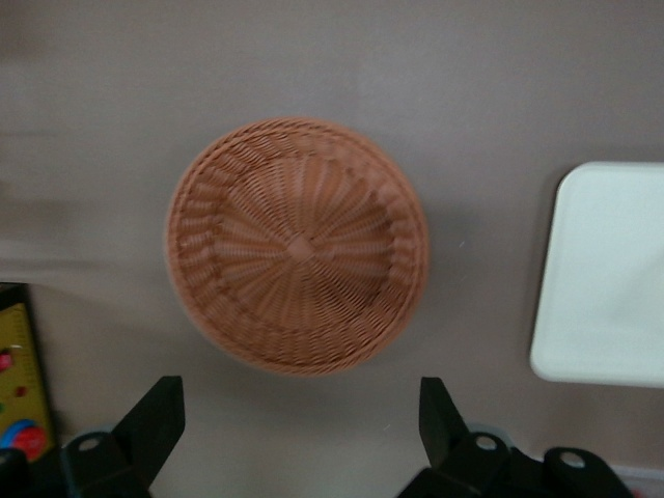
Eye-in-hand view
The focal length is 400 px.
### Verify: point (518, 443) has smaller depth from the camera than point (424, 198). (Y/N)
N

### Any idea how far point (545, 236) is from the tray near (607, 270)?
84 mm

### If you stretched a string from point (518, 443) straight to point (424, 198), how long would it be?
360 mm

### i need the depth for the tray near (607, 270)
469 mm

### Where along the depth axis is point (107, 219), counting from the camera?
512 mm

### Can you tell how far point (638, 258) is from the camera?
462 mm

### Tell me the distance between the camera and point (89, 66).
465 mm

### Please verify whether the lens is less than 970 mm from point (545, 236). (Y/N)
Y

